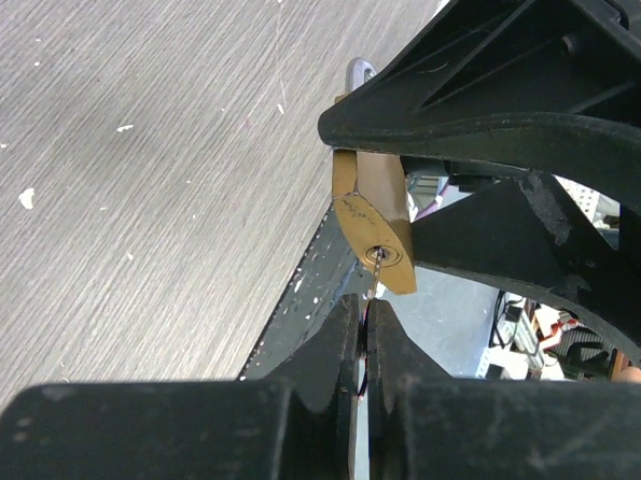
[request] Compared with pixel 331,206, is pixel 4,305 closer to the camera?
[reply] Yes.
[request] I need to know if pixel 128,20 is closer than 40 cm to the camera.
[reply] Yes.
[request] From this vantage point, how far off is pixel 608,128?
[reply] Roughly 8.6 cm.
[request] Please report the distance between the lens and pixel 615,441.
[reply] Roughly 2.9 cm.
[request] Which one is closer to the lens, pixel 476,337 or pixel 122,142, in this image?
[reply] Pixel 122,142.
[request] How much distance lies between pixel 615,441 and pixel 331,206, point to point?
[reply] Roughly 40.2 cm.
